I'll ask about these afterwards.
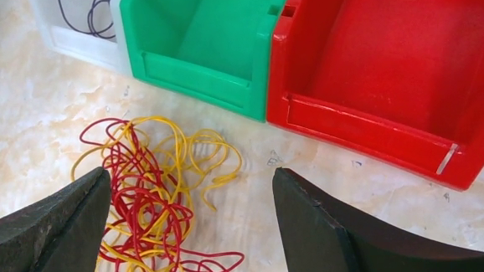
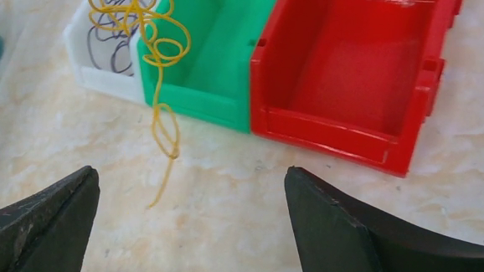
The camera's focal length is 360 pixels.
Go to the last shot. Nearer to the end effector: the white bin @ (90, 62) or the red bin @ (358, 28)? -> the red bin
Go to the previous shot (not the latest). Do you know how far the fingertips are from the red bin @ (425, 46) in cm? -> 20 cm
